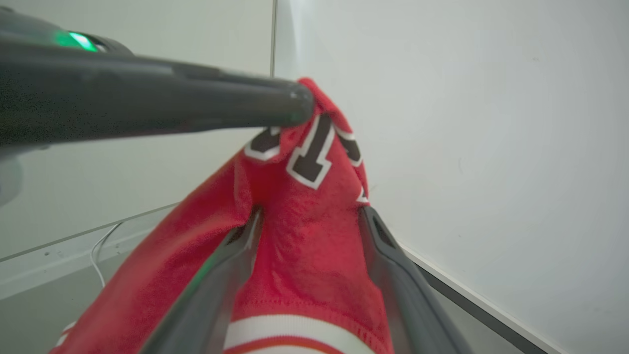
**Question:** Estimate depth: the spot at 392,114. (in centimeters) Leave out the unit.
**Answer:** 48.9

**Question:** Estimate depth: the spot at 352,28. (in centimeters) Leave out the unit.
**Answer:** 51.5

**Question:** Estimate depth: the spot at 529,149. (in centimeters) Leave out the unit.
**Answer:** 35.4

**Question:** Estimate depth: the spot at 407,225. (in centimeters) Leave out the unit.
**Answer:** 51.2

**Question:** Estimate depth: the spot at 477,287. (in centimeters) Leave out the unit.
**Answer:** 43.8

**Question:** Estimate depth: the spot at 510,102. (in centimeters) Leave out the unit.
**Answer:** 35.9

